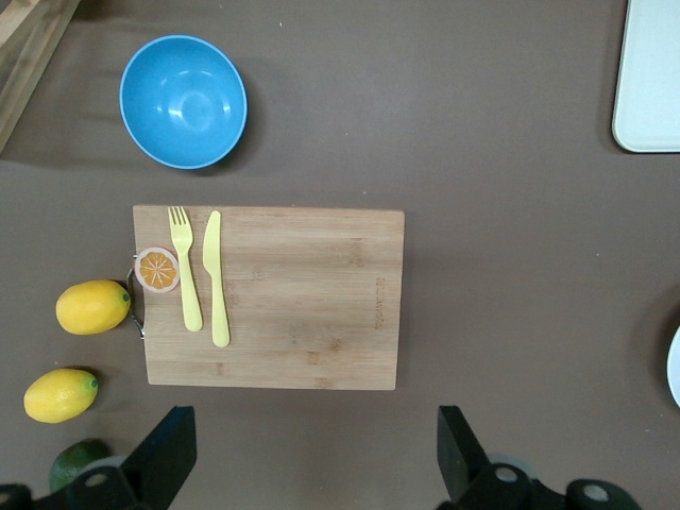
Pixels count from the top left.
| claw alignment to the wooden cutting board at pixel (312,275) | 0.028 m to the left; 0.012 m up. |
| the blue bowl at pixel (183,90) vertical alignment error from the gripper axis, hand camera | 0.226 m up. |
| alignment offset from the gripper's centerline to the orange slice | 0.220 m to the left; 0.024 m up. |
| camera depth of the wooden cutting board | 0.512 m. |
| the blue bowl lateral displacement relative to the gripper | 0.172 m to the left. |
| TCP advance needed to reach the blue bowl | 0.321 m. |
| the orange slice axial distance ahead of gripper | 0.344 m. |
